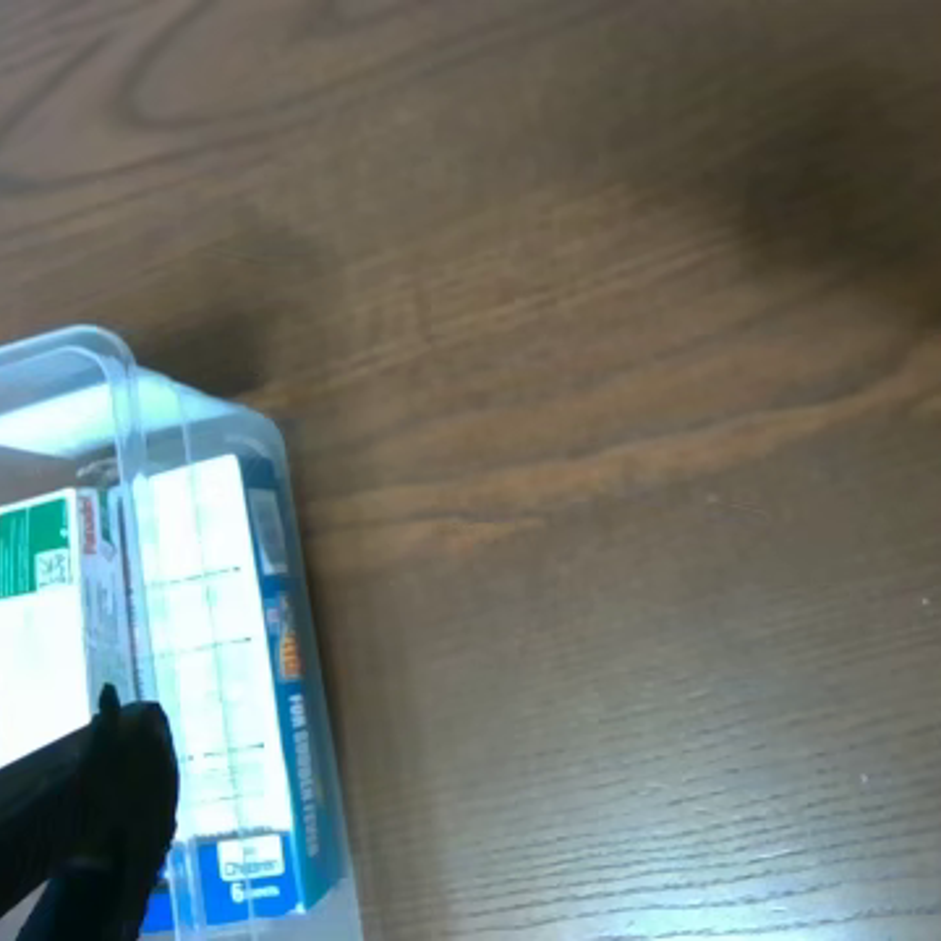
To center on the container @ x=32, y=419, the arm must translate left.
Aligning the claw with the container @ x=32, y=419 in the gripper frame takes 195 millimeters to the left and 35 millimeters down.
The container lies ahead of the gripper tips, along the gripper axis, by 199 millimeters.
